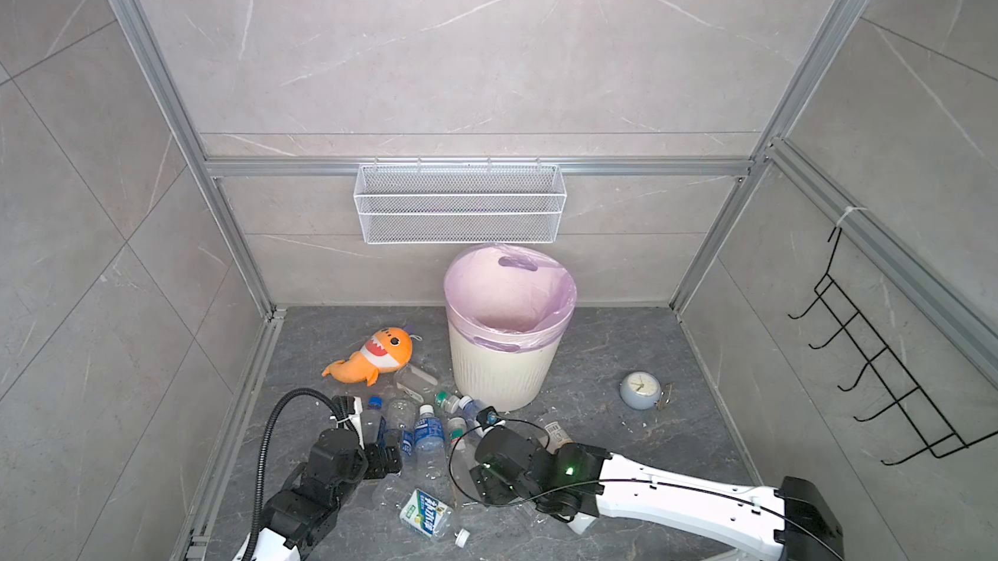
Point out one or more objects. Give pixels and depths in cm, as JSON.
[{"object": "orange shark plush toy", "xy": [387, 349], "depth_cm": 102.1}, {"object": "cream ribbed trash bin", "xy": [504, 379], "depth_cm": 88.8}, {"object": "pink plastic bin liner", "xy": [507, 297], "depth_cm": 101.4}, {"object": "black wire hook rack", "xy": [940, 442], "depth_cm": 59.4}]
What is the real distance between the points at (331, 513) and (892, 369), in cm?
88.2
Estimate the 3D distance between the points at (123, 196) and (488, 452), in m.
0.743
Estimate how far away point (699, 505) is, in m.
0.459
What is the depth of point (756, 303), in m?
0.986
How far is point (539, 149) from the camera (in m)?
0.921
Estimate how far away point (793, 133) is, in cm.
86.1
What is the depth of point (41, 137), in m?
0.596
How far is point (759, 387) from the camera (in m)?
0.978
